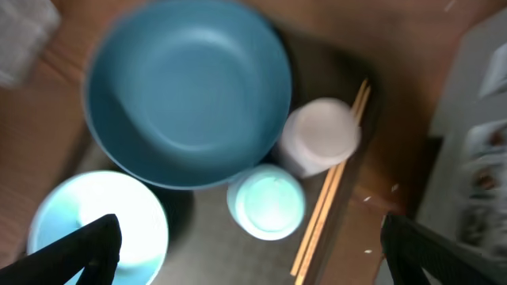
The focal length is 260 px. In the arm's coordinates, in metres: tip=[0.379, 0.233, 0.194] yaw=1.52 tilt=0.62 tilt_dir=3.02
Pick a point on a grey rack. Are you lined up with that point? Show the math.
Grey rack: pixel (483, 142)
Spot straight below the gripper: (243, 211)
Gap right in the image ≈ 0.230 m
Gap up in the image ≈ 0.065 m
Image right, in the arm's axes = (cos(yaw), sin(yaw)) = (cos(1.52), sin(1.52)) = (0.051, 0.999)
Image up, in the arm's axes = (-sin(yaw), cos(yaw)) = (-0.999, 0.051)
Move = gap right × image right + gap up × image up = 0.230 × (0.051, 0.999) + 0.065 × (-0.999, 0.051) = (-0.053, 0.233) m
Target = tip + move = (0.379, 0.233) + (-0.053, 0.233) = (0.326, 0.466) m
Length of the move = √((-0.053)² + 0.233²) = 0.239 m
Lined up (within 0.02 m)? 0.239 ≥ 0.02, so no
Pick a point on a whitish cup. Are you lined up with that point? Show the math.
Whitish cup: pixel (322, 135)
Spot straight below the gripper: (243, 211)
Gap right in the image ≈ 0.066 m
Gap up in the image ≈ 0.063 m
Image right, in the arm's axes = (cos(yaw), sin(yaw)) = (cos(1.52), sin(1.52)) = (0.051, 0.999)
Image up, in the arm's axes = (-sin(yaw), cos(yaw)) = (-0.999, 0.051)
Move = gap right × image right + gap up × image up = 0.066 × (0.051, 0.999) + 0.063 × (-0.999, 0.051) = (-0.060, 0.069) m
Target = tip + move = (0.379, 0.233) + (-0.060, 0.069) = (0.319, 0.302) m
Length of the move = √((-0.060)² + 0.069²) = 0.091 m
Lined up (within 0.02 m)? 0.091 ≥ 0.02, so no
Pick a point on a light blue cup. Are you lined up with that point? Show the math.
Light blue cup: pixel (266, 201)
Spot straight below the gripper: (243, 211)
Gap right in the image ≈ 0.019 m
Gap up in the image ≈ 0.009 m
Image right, in the arm's axes = (cos(yaw), sin(yaw)) = (cos(1.52), sin(1.52)) = (0.051, 0.999)
Image up, in the arm's axes = (-sin(yaw), cos(yaw)) = (-0.999, 0.051)
Move = gap right × image right + gap up × image up = 0.019 × (0.051, 0.999) + 0.009 × (-0.999, 0.051) = (-0.008, 0.019) m
Target = tip + move = (0.379, 0.233) + (-0.008, 0.019) = (0.371, 0.252) m
Length of the move = √((-0.008)² + 0.019²) = 0.021 m
Lined up (within 0.02 m)? 0.021 ≥ 0.02, so no
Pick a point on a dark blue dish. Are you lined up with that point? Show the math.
Dark blue dish: pixel (186, 94)
Spot straight below the gripper: (243, 211)
Gap right in the image ≈ -0.068 m
Gap up in the image ≈ 0.127 m
Image right, in the arm's axes = (cos(yaw), sin(yaw)) = (cos(1.52), sin(1.52)) = (0.051, 0.999)
Image up, in the arm's axes = (-sin(yaw), cos(yaw)) = (-0.999, 0.051)
Move = gap right × image right + gap up × image up = -0.068 × (0.051, 0.999) + 0.127 × (-0.999, 0.051) = (-0.130, -0.061) m
Target = tip + move = (0.379, 0.233) + (-0.130, -0.061) = (0.249, 0.172) m
Length of the move = √((-0.130)² + (-0.061)²) = 0.144 m
Lined up (within 0.02 m)? 0.144 ≥ 0.02, so no
